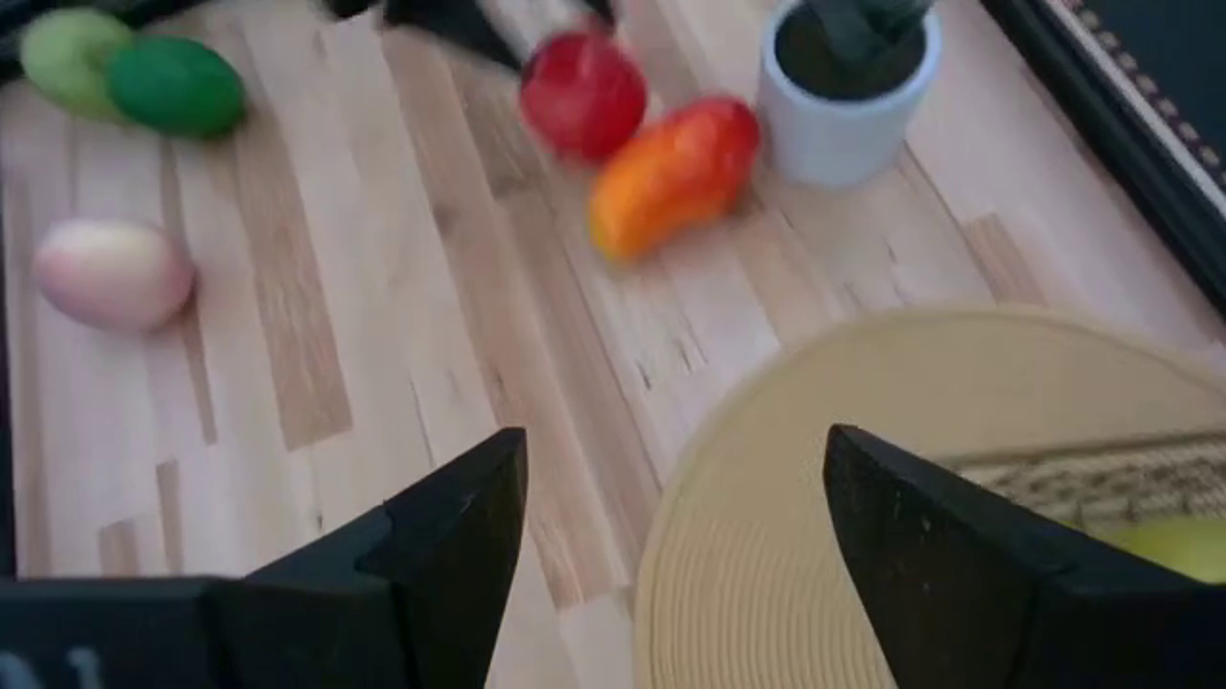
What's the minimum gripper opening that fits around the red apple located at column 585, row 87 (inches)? About 2.8 inches, judging by the image.
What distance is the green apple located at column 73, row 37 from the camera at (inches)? The green apple located at column 73, row 37 sits about 17.4 inches away.
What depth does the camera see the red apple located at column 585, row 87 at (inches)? Somewhere near 13.8 inches.
